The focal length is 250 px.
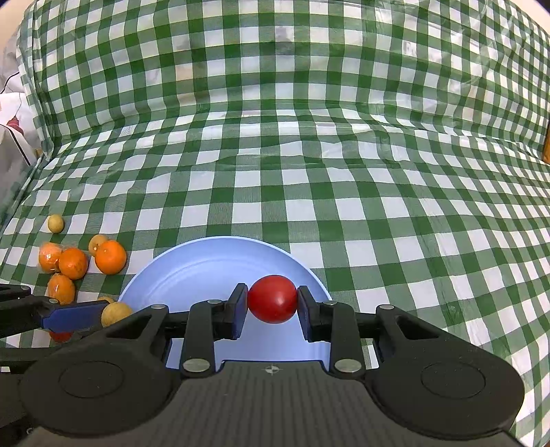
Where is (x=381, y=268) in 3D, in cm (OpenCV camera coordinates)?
(11.6, 4.1, 25.3)

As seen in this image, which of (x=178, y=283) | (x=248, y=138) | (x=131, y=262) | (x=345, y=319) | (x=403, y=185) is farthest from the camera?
(x=248, y=138)

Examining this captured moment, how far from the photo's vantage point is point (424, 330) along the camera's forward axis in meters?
0.07

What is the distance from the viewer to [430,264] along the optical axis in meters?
0.25

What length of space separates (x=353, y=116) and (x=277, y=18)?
22.9cm

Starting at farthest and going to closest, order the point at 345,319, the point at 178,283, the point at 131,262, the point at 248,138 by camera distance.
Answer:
the point at 248,138 > the point at 131,262 > the point at 178,283 > the point at 345,319

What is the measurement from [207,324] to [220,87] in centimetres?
44.6

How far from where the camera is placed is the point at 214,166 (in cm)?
34.0

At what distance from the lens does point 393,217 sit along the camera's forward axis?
28.8 centimetres

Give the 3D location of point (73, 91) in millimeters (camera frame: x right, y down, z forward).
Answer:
(-407, -284, 349)

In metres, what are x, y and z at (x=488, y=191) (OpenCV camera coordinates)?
(0.384, -0.067, 0.331)

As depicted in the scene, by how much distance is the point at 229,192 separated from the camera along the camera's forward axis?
310 mm

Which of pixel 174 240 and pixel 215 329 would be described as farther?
pixel 174 240

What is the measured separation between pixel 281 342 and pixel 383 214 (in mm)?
193

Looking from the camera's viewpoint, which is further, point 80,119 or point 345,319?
point 80,119

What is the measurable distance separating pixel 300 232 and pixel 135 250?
0.621ft

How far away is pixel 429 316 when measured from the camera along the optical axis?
0.700 feet

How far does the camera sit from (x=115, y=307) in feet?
0.46

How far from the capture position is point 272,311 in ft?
0.43

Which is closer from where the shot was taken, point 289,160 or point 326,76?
point 289,160

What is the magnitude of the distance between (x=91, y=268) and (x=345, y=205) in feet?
1.03

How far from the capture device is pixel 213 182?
12.66 inches

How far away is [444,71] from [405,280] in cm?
45.3
